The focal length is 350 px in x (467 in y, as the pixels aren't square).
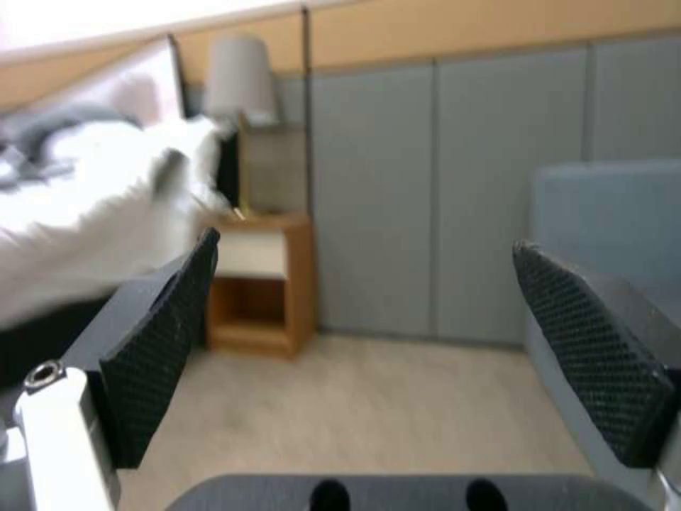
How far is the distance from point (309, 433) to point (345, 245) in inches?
28.67

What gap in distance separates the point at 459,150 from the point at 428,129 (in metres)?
0.139

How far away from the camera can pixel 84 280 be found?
94.2 cm

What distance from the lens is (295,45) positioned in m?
1.512

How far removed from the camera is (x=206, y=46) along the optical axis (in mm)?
1596

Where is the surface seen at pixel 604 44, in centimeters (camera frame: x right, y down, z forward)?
(95.8, -58.5, 124.4)

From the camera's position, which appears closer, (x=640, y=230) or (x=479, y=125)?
(x=640, y=230)

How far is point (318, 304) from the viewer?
1.665 metres

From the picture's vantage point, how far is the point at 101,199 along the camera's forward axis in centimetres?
98.9

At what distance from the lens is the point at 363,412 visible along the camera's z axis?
1.093 m

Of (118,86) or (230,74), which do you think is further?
(118,86)

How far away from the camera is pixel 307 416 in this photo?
108.0 cm

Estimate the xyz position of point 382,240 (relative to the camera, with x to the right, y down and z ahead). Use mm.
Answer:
(183, -57, 1544)

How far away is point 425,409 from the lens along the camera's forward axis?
110.3cm

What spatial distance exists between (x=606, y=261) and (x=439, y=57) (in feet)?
2.671

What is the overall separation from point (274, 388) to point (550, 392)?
91.8 cm

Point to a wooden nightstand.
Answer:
(258, 285)

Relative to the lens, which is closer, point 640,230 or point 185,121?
point 640,230
